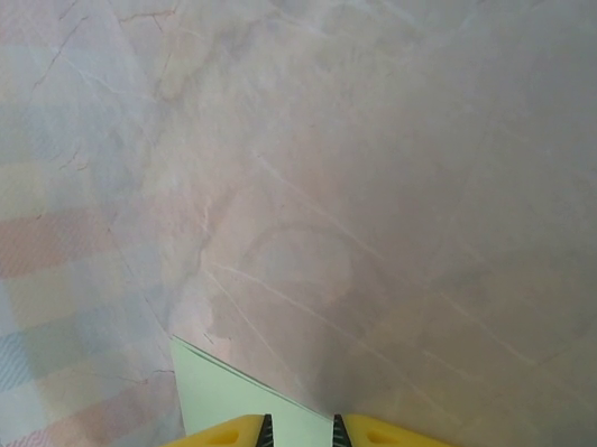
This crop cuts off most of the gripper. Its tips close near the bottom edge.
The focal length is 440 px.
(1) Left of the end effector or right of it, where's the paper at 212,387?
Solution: Left.
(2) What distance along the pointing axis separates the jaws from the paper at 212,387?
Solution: 3.4 cm.
